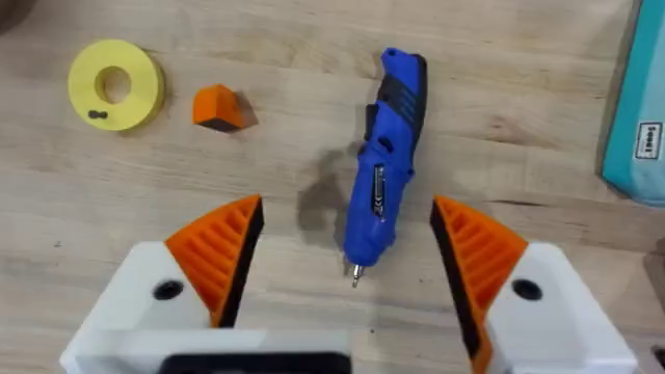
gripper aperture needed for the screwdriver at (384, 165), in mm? My estimate is 54 mm.
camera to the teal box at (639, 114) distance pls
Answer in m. Looks like 0.351 m.
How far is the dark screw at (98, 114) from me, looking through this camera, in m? Roughly 0.365 m from the viewpoint.
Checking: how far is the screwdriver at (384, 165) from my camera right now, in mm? It's about 346 mm away.
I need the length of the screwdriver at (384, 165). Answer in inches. Somewhere around 7.9 in.
